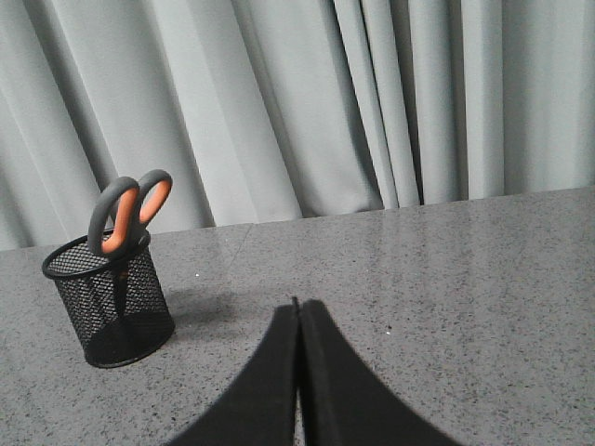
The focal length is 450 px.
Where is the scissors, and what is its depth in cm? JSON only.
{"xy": [133, 216], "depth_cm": 34.9}
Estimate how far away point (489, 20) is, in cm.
51.1
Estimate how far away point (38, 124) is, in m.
0.62
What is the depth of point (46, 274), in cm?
36.8
